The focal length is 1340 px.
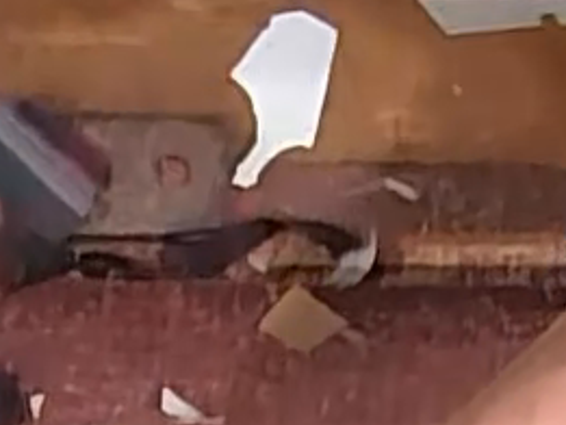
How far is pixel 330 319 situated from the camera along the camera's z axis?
0.401m

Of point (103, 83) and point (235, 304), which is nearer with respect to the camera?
point (235, 304)

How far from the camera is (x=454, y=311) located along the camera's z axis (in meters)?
0.403

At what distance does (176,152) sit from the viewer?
42.4 centimetres

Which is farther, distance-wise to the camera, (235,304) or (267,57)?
(267,57)

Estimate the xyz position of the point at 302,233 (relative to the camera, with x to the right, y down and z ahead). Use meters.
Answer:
(0.006, 0.007, 0.429)

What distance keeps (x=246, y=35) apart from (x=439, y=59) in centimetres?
6.5

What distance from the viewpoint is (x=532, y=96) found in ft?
1.472

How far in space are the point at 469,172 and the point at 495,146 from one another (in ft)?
0.042

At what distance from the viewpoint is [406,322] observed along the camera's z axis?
0.402m

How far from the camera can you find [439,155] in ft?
1.451

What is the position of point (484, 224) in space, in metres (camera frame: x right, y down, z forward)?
(0.066, 0.004, 0.436)

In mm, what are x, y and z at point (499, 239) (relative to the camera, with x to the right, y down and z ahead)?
(70, 9, 434)

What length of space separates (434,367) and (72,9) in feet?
0.561

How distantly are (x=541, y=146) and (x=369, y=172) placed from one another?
0.192ft

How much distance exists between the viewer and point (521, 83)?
44.9cm

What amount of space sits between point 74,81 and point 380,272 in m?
0.120

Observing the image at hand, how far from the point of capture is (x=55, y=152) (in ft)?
1.368

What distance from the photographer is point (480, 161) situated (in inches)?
17.42

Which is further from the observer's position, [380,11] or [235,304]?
[380,11]

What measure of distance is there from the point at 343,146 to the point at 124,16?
0.284 ft
